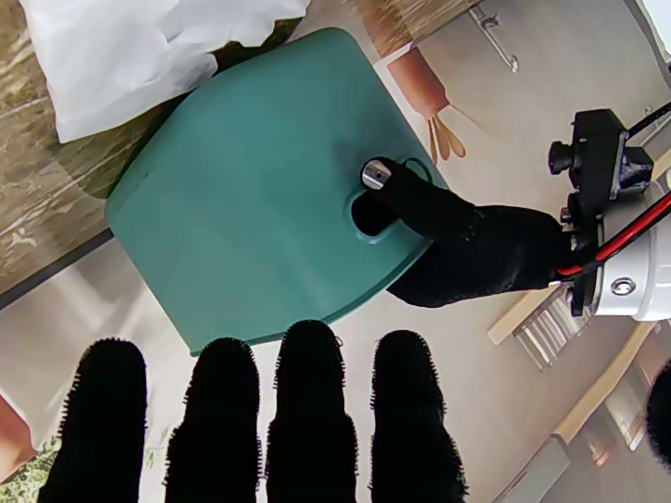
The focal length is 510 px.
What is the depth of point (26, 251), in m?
0.401
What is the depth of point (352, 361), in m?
0.709
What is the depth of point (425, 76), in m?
0.775
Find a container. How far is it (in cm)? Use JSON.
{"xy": [255, 192], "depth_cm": 28.9}
